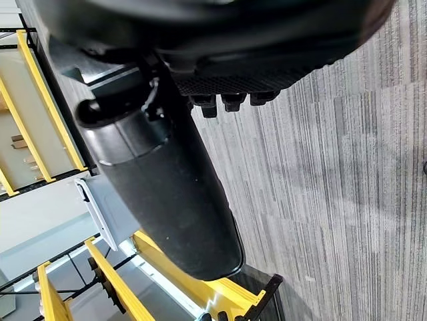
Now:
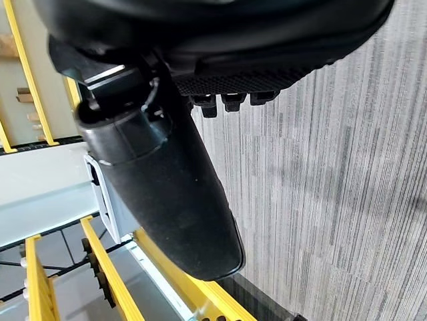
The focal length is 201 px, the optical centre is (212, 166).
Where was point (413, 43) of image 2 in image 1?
hidden
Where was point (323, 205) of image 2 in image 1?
[259, 170]
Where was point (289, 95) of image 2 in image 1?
hidden
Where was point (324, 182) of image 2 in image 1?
[254, 151]
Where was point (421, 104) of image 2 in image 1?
hidden
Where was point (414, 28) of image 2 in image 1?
hidden
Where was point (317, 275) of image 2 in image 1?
[274, 231]
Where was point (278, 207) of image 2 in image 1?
[233, 183]
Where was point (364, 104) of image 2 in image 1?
hidden
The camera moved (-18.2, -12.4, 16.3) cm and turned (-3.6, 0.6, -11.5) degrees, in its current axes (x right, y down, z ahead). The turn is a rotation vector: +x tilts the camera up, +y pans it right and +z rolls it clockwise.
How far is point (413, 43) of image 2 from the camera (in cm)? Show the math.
Match in image 1: hidden, so can't triangulate
Depth ≈ 42.1 cm
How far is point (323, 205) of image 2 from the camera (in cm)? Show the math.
Match in image 1: (259, 170)
Lens distortion: small
Without the rotation = (259, 170) rotated by (3.6, -0.6, 11.5) degrees = (256, 167)
Parallax in x = 256 - 323 = -67 px
Pixels from centre = 256 - 212 = 44 px
Depth = (focal length · move right - pixels from centre · move ahead) / parallax = (201 · (-18.2) - 44 · 16.3) / (-67) = (-3658.2 - 717.2) / (-67) = -4375.4 / (-67) = 65.3 cm
